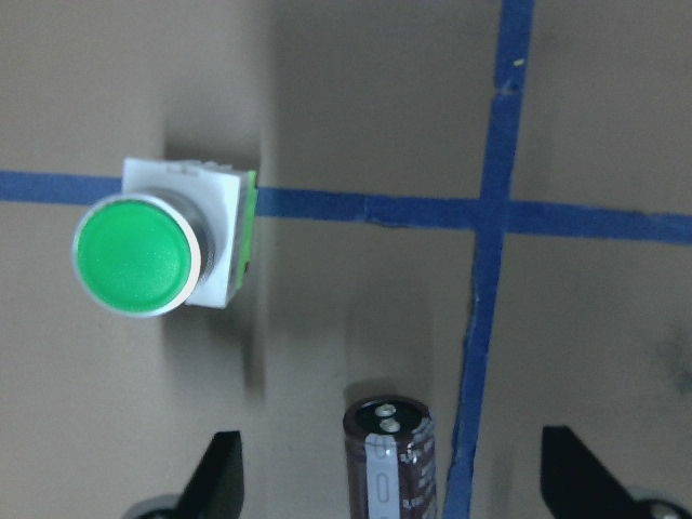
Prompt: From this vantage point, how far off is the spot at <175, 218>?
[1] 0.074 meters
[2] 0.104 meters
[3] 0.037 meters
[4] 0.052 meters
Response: 2

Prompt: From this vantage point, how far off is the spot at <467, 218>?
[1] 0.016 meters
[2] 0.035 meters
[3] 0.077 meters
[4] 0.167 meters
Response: 4

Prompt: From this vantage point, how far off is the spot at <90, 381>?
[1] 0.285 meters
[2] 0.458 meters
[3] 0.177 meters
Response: 3

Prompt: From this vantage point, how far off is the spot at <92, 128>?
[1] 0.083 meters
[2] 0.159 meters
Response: 2

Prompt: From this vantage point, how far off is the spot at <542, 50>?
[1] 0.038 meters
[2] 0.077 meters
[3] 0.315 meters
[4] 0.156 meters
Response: 4

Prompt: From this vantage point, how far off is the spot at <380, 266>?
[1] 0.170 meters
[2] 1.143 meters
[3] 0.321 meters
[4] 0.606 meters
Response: 1

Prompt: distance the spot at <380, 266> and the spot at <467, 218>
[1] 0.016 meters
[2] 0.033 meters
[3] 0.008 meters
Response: 2

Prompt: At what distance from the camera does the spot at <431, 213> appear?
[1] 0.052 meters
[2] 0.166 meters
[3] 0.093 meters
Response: 2

